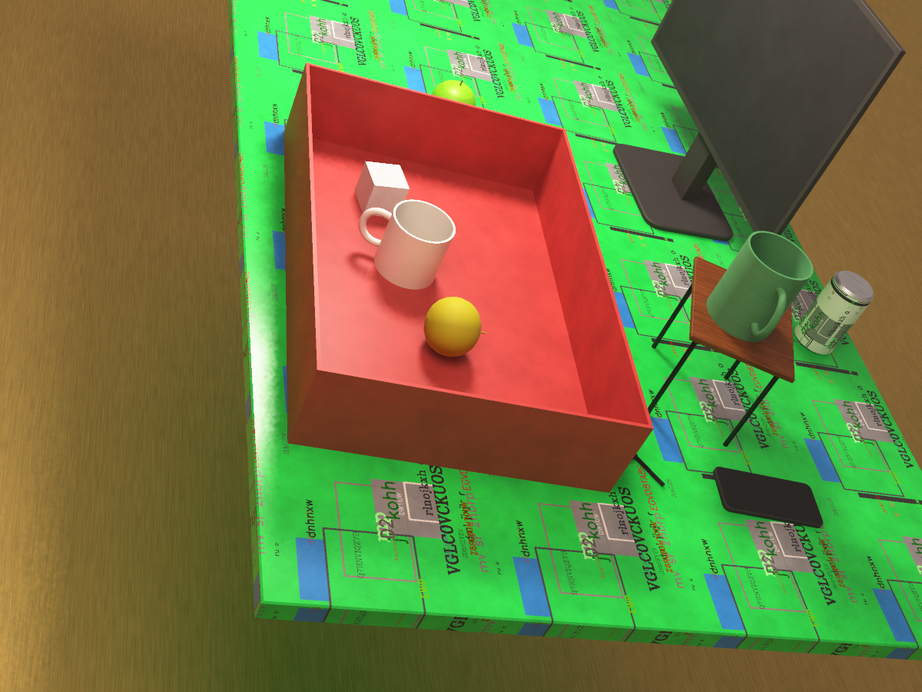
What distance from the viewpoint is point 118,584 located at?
1.966 metres

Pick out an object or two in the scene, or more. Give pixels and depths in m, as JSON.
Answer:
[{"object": "cube", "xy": [381, 186], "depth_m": 1.668}, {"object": "hex key", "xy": [648, 470], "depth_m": 1.528}]

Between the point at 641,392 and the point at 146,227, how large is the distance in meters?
1.485

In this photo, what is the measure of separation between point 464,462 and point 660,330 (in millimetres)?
477

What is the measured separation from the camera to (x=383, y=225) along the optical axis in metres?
1.694

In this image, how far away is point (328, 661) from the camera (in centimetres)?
200.4

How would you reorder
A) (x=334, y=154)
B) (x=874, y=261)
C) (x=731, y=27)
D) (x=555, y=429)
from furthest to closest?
(x=874, y=261)
(x=731, y=27)
(x=334, y=154)
(x=555, y=429)

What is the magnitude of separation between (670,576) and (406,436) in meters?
0.351

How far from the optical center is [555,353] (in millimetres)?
1629

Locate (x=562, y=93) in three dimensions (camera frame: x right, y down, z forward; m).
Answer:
(0.179, -0.448, 2.164)

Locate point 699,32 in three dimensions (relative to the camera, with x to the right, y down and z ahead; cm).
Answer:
(39.4, -51.7, 201.4)

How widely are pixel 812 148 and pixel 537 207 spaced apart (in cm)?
41.2

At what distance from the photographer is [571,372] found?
1.613m

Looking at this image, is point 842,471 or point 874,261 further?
point 874,261

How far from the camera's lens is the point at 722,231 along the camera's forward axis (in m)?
2.000

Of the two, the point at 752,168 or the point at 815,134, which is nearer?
the point at 815,134

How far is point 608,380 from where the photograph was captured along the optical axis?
5.003 feet

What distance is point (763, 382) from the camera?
1.757m
